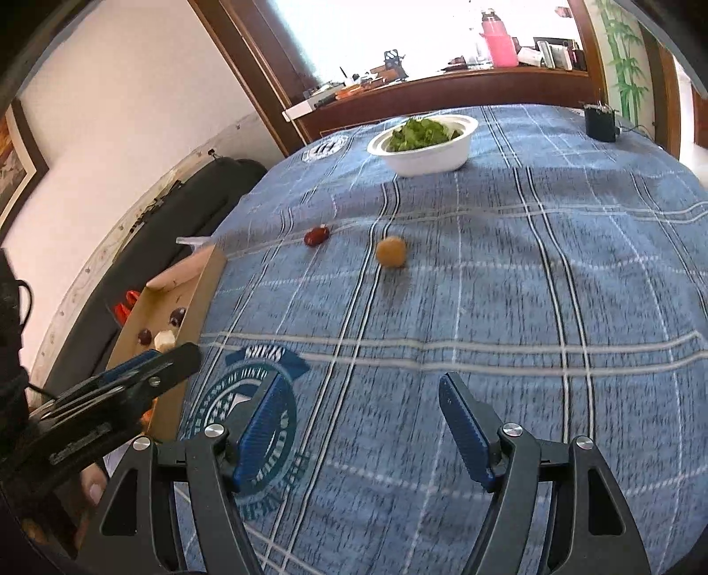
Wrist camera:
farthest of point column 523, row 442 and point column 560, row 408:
point column 560, row 408
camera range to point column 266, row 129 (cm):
135.4
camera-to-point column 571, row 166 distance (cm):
22.2
